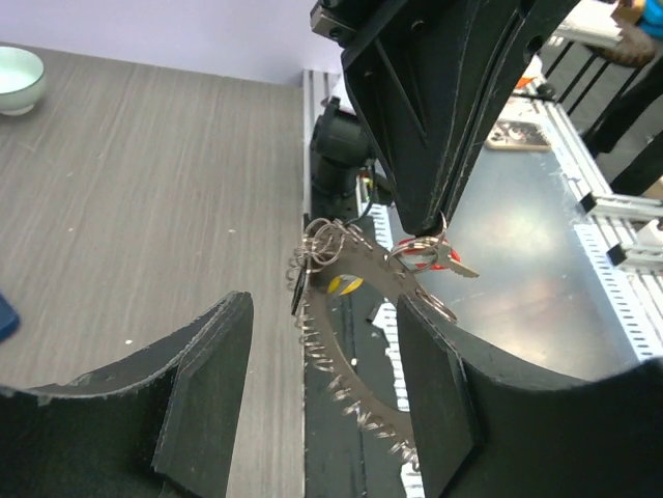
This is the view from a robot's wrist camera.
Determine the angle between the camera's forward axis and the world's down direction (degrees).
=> 37
